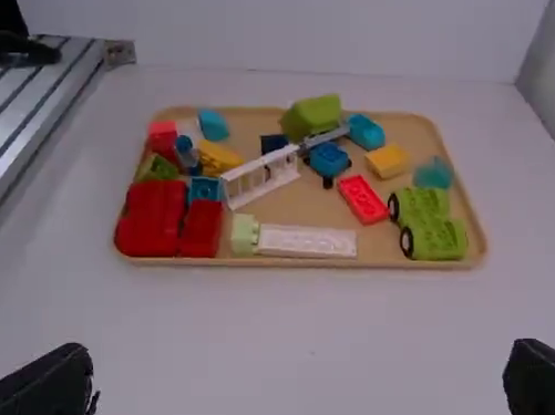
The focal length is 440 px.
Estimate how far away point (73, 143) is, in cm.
54.1
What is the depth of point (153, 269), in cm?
41.1
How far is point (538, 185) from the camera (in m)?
0.537
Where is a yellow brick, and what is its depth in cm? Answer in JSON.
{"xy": [388, 161], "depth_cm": 51.5}
